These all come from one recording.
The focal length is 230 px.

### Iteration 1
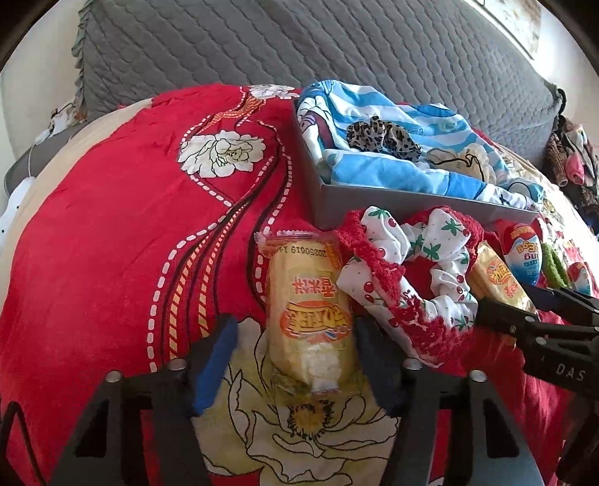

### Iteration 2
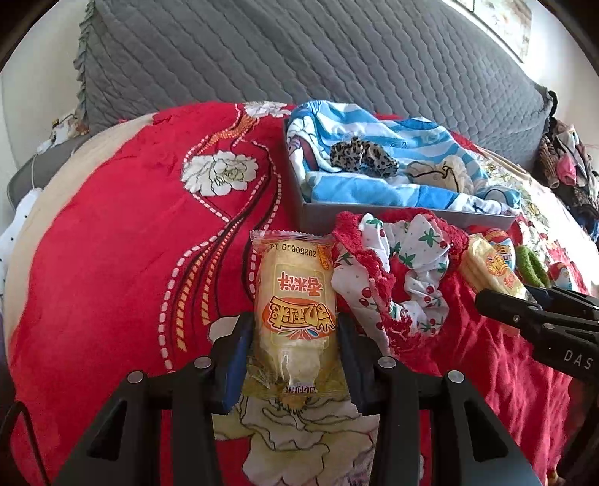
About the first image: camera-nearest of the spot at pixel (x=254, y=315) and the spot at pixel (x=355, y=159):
The spot at pixel (x=254, y=315)
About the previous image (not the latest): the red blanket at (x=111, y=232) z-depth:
13 centimeters
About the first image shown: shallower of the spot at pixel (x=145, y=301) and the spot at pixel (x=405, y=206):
The spot at pixel (x=145, y=301)
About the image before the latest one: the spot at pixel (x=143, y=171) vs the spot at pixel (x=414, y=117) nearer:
The spot at pixel (x=143, y=171)
